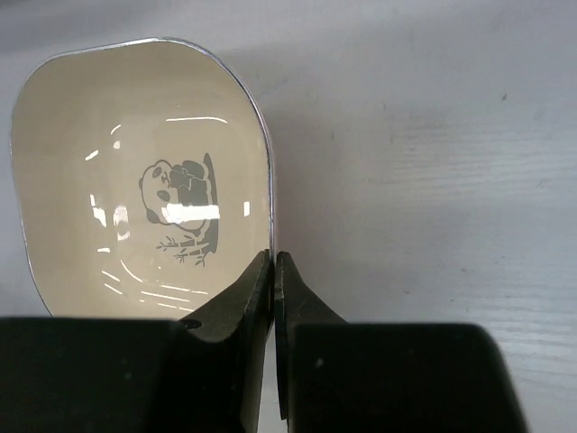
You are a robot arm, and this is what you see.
From where this photo was taken, how far away is the point at x=499, y=330, in m? Round it. Just the number. 0.16
What's the distance to the point at x=134, y=127 from the camera position, in m? Round it. Just the number. 0.20
Is the gap between the camera and the point at x=105, y=271 smaller than 0.11 m? Yes or no? No.
If you measured from the camera, would the point at x=15, y=337 or the point at x=477, y=83 be closer? point at x=15, y=337
